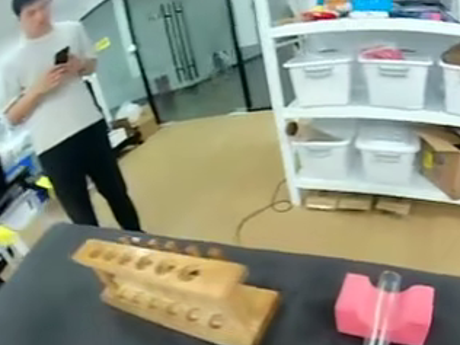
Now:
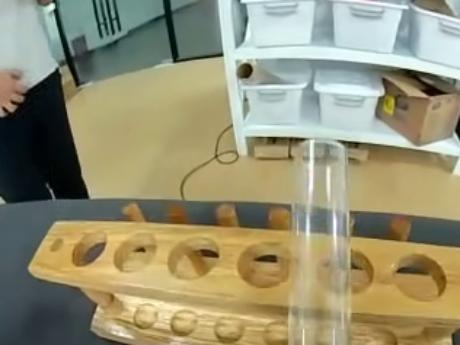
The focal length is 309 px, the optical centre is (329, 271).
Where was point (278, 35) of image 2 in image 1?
[319, 96]
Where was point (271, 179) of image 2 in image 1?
[319, 230]
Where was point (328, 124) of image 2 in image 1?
[371, 179]
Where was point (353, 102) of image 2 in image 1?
[391, 158]
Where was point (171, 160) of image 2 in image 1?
[233, 204]
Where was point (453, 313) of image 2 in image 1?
[190, 290]
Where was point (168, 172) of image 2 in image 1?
[227, 215]
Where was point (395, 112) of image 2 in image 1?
[433, 167]
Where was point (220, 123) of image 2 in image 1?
[281, 173]
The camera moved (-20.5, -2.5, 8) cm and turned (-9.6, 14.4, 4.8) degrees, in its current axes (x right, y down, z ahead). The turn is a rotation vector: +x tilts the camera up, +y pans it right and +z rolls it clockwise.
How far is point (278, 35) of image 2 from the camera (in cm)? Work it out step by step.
Match in image 1: (319, 96)
Lens distortion: too large to triangulate
Depth by eye ≈ 94.6 cm
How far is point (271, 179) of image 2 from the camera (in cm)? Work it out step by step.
Match in image 1: (319, 230)
Lens distortion: small
Without the rotation = (319, 230) rotated by (9.6, -14.4, -4.8) degrees = (231, 177)
Shift in x = 231 − 271 = -40 px
Pixels from centre = 231 − 329 = -98 px
Depth = (focal length × move right − pixels from centre × move ahead) / shift = (309 × (-20.5) − (-98) × 8) / (-40) = (-6334.5 − (-784)) / (-40) = -5550.5 / (-40) = 138.8 cm
